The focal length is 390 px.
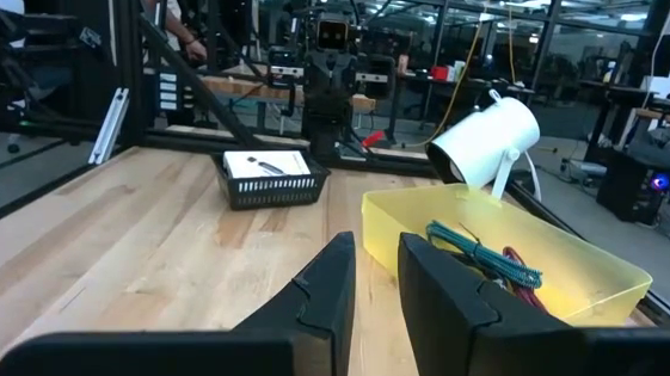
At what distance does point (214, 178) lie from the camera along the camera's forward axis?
0.644 m

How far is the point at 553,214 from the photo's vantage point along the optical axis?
62.1 centimetres

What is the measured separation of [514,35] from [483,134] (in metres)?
4.328

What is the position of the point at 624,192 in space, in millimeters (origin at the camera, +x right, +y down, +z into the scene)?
(2315, 39, 3015)

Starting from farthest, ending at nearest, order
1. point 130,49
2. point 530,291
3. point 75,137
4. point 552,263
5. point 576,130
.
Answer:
point 576,130, point 75,137, point 130,49, point 552,263, point 530,291

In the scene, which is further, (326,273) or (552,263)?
(552,263)

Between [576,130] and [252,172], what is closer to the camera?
[252,172]

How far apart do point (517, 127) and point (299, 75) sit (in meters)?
0.347

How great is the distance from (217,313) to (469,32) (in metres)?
4.527

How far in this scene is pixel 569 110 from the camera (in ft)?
14.648

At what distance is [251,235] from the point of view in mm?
483

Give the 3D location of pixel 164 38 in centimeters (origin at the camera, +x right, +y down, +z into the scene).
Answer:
(-30.1, -26.4, 69.0)

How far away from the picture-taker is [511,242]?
1.604 ft

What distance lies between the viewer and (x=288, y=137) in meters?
0.883

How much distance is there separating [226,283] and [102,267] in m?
0.123

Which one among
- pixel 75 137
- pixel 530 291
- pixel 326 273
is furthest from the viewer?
pixel 75 137

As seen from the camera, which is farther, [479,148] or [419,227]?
[479,148]

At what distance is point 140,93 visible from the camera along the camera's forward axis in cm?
71.4

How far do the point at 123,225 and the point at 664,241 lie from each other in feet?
11.300

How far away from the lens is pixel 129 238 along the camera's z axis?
0.445 m

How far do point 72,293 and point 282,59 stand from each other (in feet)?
1.342

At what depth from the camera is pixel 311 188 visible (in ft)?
1.868

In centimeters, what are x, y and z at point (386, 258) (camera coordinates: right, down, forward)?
(5.9, 8.0, 44.2)
